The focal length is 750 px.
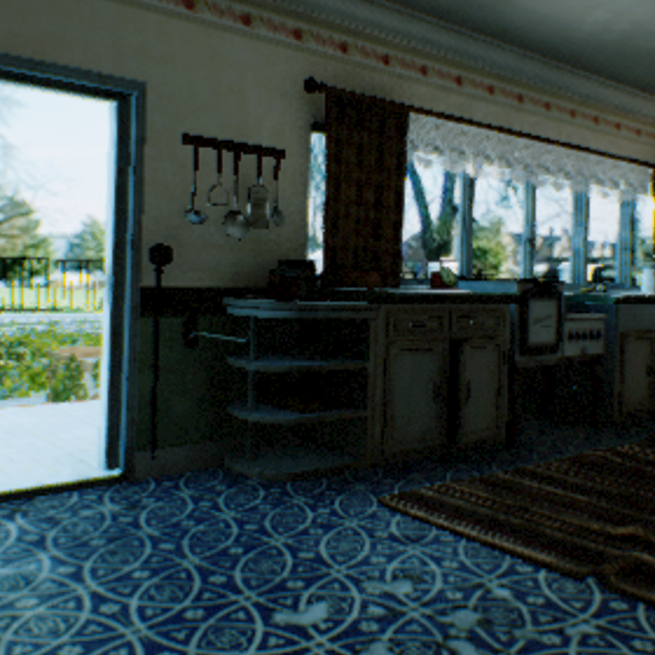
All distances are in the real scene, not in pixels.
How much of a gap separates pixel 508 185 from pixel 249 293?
7670cm

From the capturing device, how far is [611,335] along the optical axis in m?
6.33

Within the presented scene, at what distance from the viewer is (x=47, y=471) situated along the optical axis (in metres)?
4.54

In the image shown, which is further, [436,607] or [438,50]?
[438,50]

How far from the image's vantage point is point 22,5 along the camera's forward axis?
12.6ft

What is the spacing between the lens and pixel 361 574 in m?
3.17

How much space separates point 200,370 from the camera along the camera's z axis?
4.67 meters

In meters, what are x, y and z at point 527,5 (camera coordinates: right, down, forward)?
(1.45, -2.33, 5.16)

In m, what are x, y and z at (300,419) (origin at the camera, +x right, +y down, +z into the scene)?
(-0.14, 0.50, 4.28)

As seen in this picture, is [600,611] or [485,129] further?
[485,129]

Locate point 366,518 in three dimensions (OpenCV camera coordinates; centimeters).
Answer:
(21, 95, 388)

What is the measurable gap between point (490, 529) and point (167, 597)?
1575mm

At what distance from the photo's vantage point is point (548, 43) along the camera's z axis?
5.98 metres

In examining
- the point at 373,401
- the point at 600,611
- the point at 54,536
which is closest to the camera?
the point at 600,611

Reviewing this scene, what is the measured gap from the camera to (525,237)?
6777mm

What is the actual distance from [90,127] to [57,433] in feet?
234

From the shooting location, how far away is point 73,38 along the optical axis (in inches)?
158

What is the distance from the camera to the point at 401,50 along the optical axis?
5493mm

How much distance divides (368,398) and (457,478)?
74cm

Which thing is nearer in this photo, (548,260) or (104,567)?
(104,567)

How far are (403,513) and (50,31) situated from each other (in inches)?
124

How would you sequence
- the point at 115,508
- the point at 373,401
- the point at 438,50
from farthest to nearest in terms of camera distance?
the point at 438,50 → the point at 373,401 → the point at 115,508

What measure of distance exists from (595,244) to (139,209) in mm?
78062
